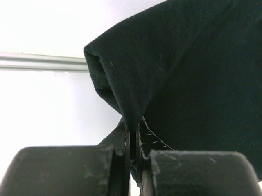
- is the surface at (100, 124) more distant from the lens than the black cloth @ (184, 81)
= Yes
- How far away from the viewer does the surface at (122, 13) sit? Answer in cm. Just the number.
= 30.8
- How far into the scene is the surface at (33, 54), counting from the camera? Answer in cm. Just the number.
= 37.9
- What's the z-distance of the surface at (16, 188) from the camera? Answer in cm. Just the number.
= 2.9
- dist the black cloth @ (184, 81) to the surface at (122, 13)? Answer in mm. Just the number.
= 201
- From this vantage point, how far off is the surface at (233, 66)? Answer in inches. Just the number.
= 8.4
